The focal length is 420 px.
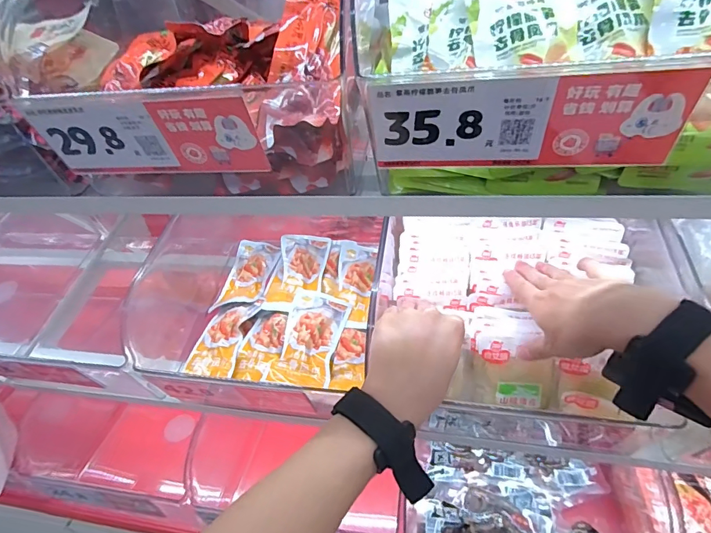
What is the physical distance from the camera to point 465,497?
50.8 centimetres

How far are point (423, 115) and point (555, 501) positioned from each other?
19.11 inches

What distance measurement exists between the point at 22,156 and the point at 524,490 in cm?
63.1

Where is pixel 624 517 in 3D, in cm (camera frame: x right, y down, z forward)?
(31.1, 29.1, 49.5)

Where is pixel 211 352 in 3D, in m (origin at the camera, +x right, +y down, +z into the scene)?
(-0.169, 0.102, 0.493)

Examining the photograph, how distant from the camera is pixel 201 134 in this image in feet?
0.945

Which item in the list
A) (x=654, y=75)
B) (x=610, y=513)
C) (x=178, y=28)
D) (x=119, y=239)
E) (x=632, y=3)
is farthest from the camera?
(x=119, y=239)

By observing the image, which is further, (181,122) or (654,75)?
(181,122)

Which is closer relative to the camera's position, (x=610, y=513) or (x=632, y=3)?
(x=632, y=3)

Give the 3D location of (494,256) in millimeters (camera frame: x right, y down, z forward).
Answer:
(151, -11, 464)

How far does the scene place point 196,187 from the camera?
341 millimetres

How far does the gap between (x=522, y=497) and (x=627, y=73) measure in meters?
0.478

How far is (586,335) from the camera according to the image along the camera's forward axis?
0.298 m

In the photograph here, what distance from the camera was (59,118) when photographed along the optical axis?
0.294 metres

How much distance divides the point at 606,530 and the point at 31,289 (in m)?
1.002

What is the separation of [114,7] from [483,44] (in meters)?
0.689

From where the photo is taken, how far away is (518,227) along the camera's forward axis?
0.476 meters

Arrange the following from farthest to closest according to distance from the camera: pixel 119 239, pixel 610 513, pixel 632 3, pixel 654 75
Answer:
1. pixel 119 239
2. pixel 610 513
3. pixel 632 3
4. pixel 654 75

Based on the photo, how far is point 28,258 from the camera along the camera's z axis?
2.501 feet

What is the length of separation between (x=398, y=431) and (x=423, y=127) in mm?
199

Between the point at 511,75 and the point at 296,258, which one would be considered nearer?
the point at 511,75

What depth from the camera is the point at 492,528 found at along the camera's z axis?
0.469 meters

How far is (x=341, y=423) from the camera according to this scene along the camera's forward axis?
28.9cm
